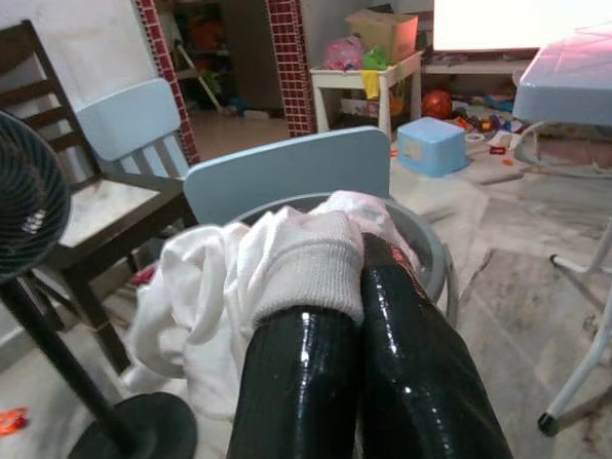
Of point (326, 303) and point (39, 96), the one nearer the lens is point (326, 303).
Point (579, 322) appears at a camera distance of 1109 millimetres.
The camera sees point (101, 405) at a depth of 872 millimetres.
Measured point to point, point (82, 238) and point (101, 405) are 375 millimetres apart.
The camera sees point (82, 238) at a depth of 977 millimetres.
